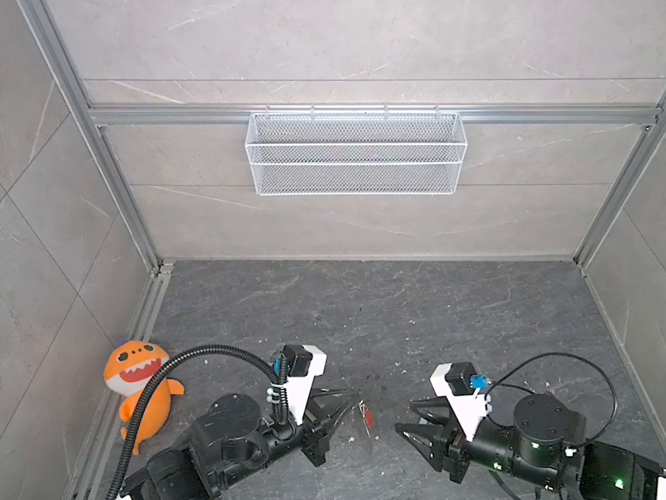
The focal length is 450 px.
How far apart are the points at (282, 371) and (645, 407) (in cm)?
90.6
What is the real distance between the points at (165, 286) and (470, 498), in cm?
89.2
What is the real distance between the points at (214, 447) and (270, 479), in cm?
44.6
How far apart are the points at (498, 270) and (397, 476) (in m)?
0.63
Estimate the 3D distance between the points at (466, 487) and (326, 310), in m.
0.51
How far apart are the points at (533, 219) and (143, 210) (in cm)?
100.2
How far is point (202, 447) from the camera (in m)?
0.45
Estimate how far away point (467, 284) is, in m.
1.18
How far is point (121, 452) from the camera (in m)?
0.46
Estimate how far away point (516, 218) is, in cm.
117.0
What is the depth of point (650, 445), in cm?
90.9
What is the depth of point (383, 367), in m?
1.02
